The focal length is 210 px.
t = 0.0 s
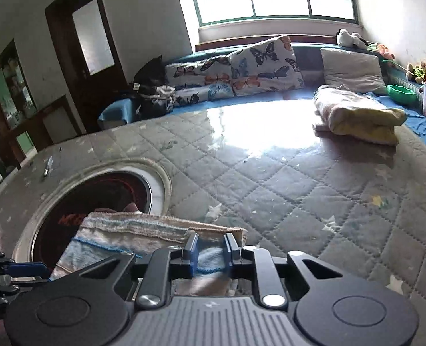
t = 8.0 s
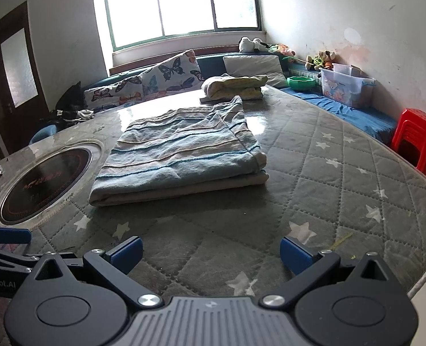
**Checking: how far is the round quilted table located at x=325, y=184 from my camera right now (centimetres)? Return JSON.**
{"result_cm": 21.2}

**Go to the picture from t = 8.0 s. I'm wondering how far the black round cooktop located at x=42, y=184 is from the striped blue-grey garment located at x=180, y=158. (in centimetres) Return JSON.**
{"result_cm": 29.3}

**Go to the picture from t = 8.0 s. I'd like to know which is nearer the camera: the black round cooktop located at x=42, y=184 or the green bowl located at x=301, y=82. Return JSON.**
{"result": "black round cooktop"}

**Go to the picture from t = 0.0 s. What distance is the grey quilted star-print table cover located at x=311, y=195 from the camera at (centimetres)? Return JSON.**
{"result_cm": 22.5}

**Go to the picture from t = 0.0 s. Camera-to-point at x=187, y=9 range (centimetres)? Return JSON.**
{"result_cm": 174.7}

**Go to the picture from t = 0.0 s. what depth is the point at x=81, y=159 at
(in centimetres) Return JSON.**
{"result_cm": 45.0}

